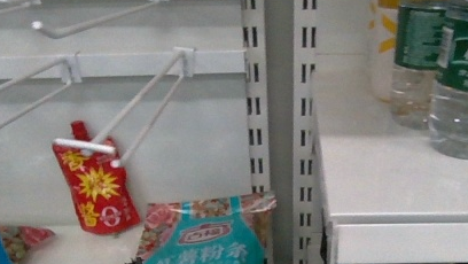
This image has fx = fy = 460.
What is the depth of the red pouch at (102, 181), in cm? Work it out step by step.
Physical span ≈ 8.9 cm
Edge pixels: (71, 193), (125, 174)
Span in pixels = sqrt((125 - 71)^2 + (193 - 174)^2) = 57 px
Distance = focal length * physical span / span in pixels = 460 * 8.9 / 57 = 71.8 cm
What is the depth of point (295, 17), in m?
0.604
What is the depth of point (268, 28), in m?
0.627
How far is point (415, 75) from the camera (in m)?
0.436
